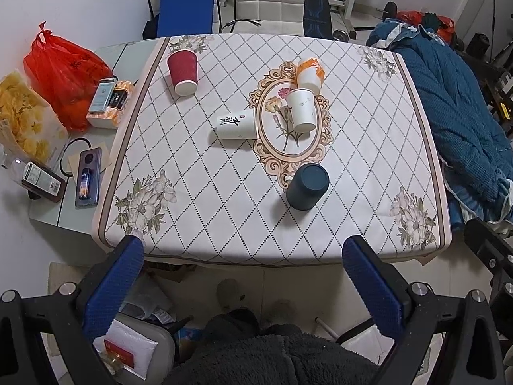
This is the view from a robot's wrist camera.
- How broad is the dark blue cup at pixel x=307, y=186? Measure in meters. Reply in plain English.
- Something like 0.065 metres.
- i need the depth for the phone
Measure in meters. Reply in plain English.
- Approximately 0.530 metres.
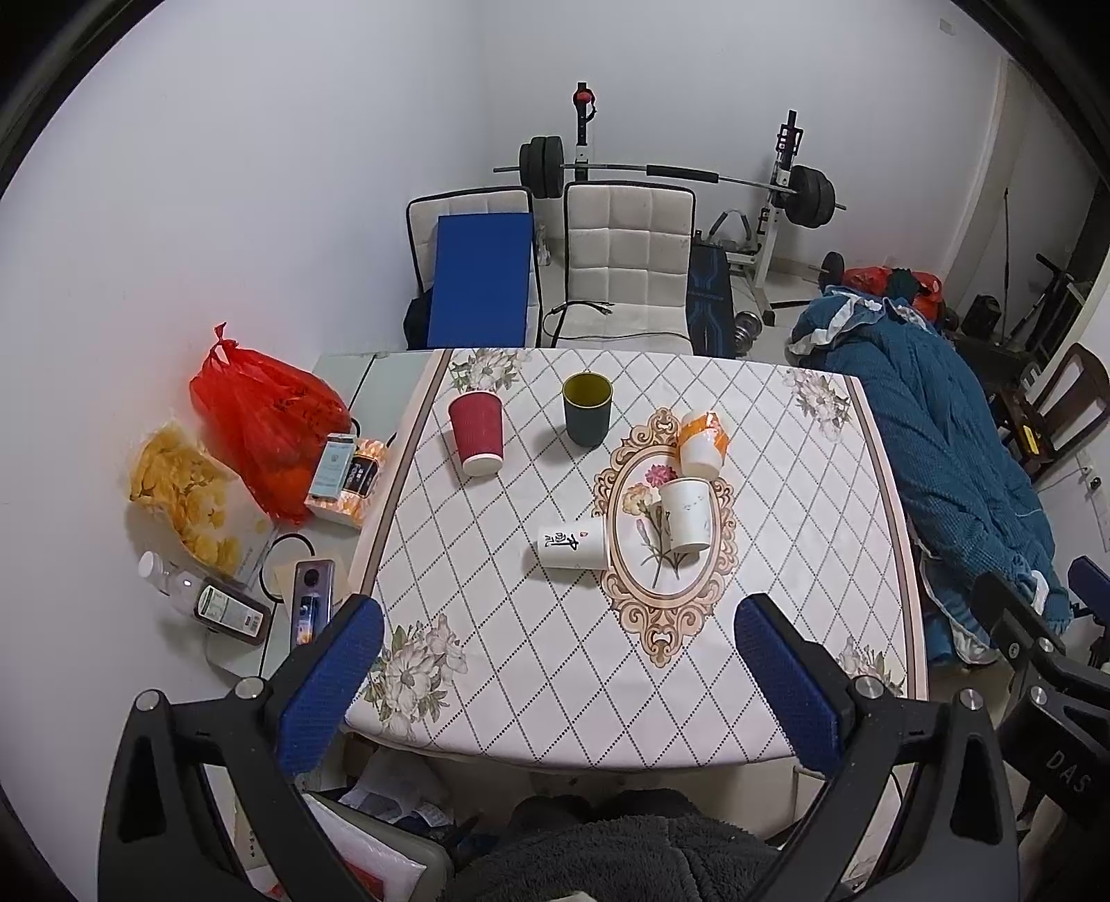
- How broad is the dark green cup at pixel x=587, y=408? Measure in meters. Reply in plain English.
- Something like 0.066 metres.
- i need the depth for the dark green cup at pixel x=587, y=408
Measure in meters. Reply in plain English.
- Approximately 0.574 metres.
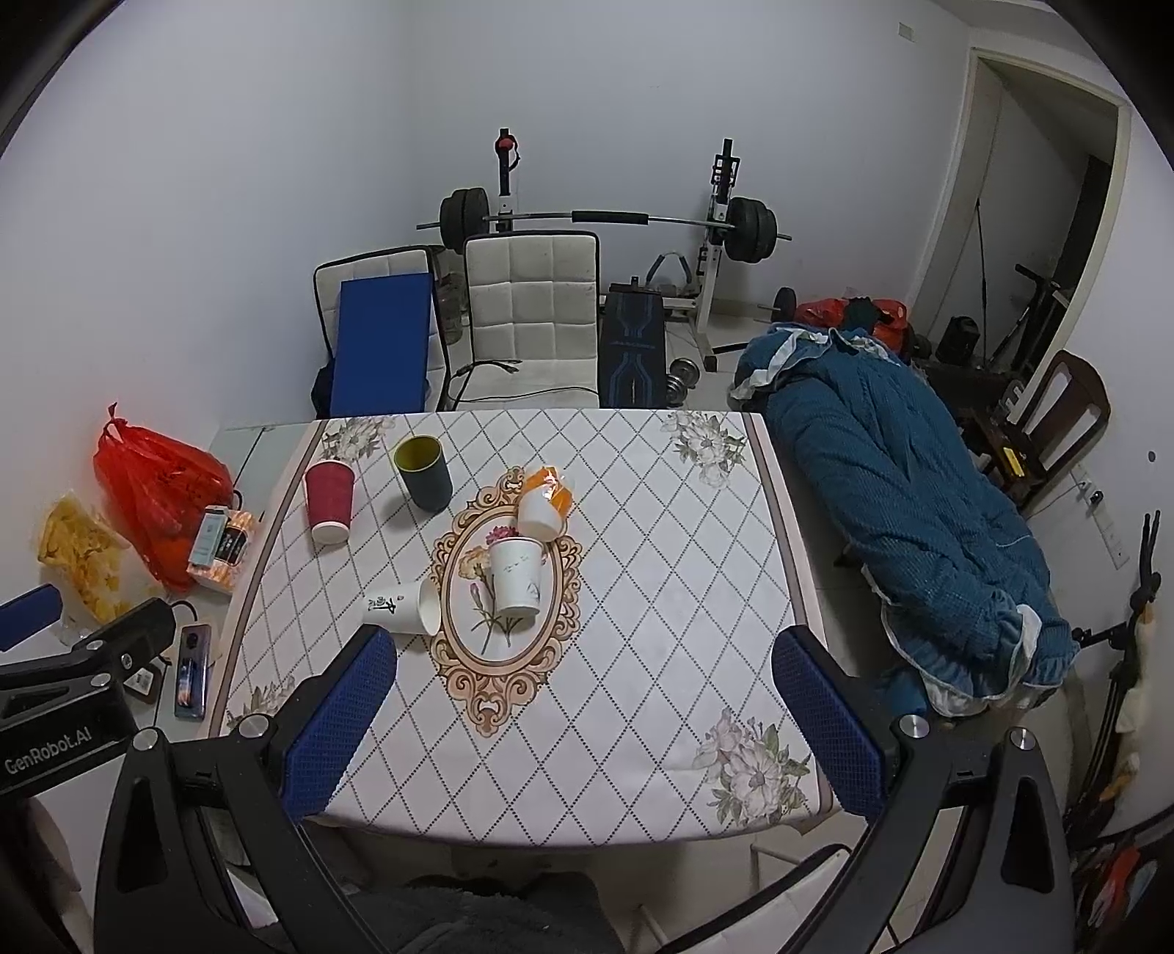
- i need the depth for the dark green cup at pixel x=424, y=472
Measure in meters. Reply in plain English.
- Approximately 0.590 metres.
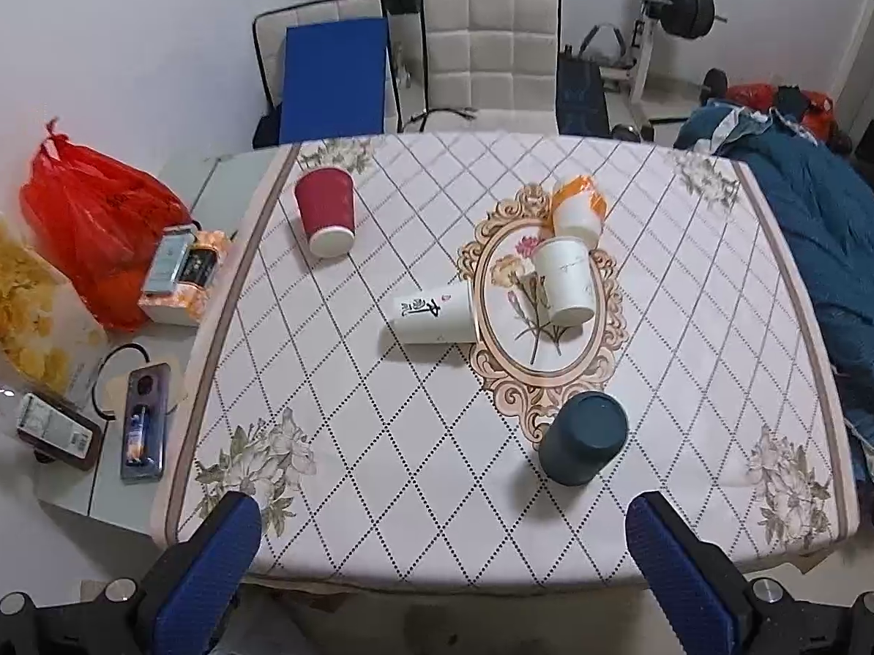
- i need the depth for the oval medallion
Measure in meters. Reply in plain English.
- Approximately 0.532 metres.
